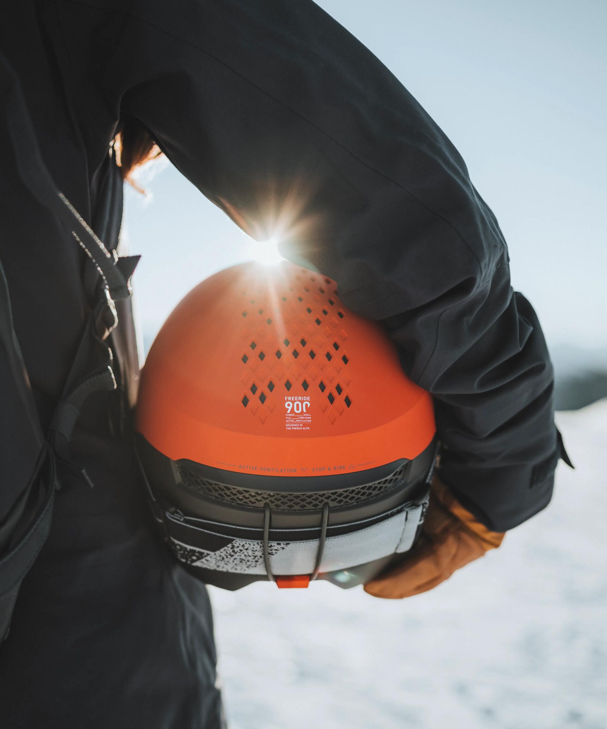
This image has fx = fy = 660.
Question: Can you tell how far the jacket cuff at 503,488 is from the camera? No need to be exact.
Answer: I'd estimate 51 centimetres.

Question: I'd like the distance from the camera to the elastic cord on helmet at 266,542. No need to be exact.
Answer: Estimated at 45 centimetres.

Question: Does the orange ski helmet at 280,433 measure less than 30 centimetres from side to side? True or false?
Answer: true

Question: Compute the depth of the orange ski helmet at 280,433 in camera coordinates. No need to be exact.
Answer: Around 42 centimetres.

